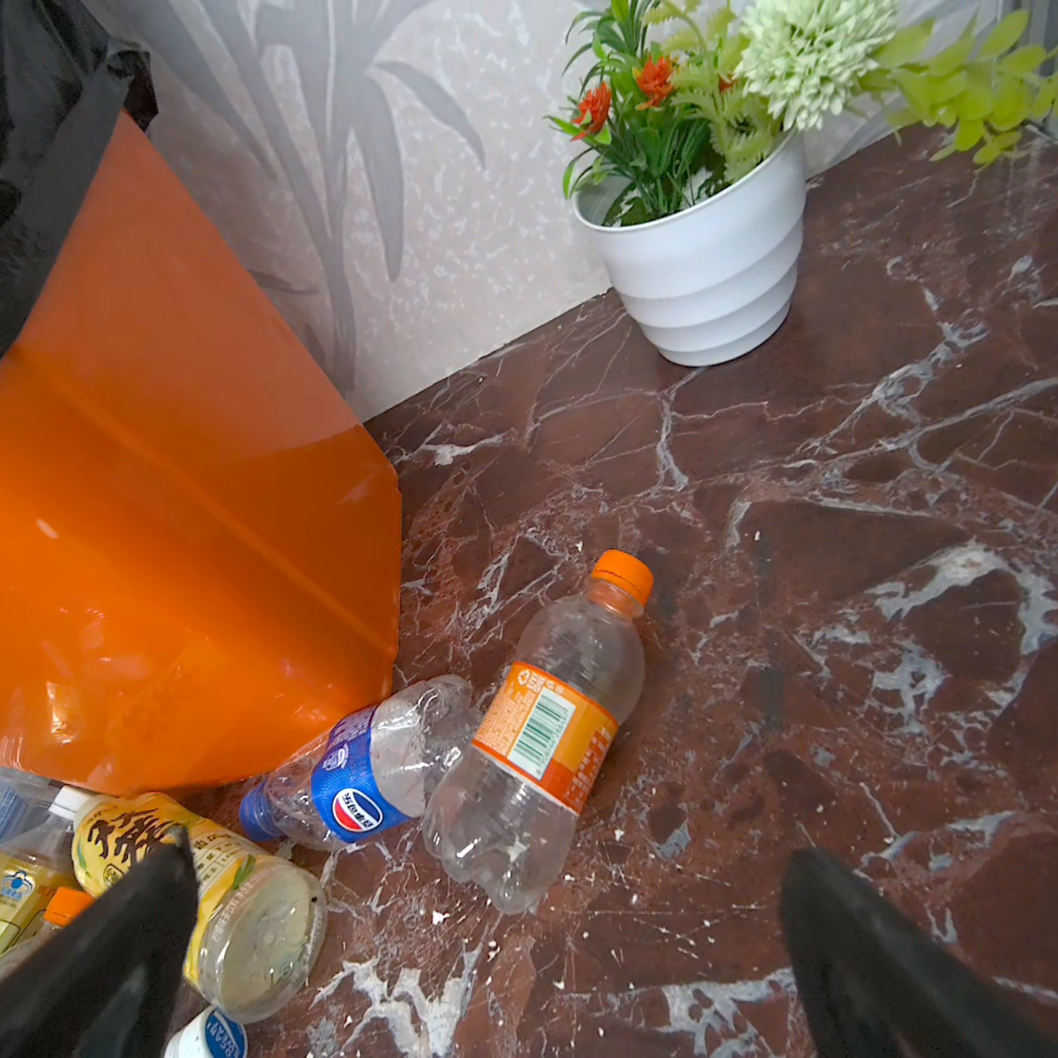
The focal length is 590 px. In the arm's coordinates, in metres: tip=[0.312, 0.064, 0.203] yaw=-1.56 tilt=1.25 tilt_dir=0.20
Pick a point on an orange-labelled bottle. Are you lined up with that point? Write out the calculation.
Orange-labelled bottle: at (544, 724)
Spot straight below the gripper: (730, 1002)
Error right in the image ≈ -0.042 m
Error up in the image ≈ 0.088 m
Image right, in the arm's axes = (cos(yaw), sin(yaw)) = (cos(-1.56), sin(-1.56)) = (0.011, -1.000)
Image up, in the arm's axes = (-sin(yaw), cos(yaw)) = (1.000, 0.011)
Move = error right · image right + error up · image up = -0.042 · (0.011, -1.000) + 0.088 · (1.000, 0.011) = (0.088, 0.043) m
New position = tip + move = (0.312, 0.064) + (0.088, 0.043) = (0.400, 0.107) m
Length of the move = √(0.088² + 0.043²) = 0.098 m
Lined up (within 0.02 m)? 0.098 ≥ 0.02, so no
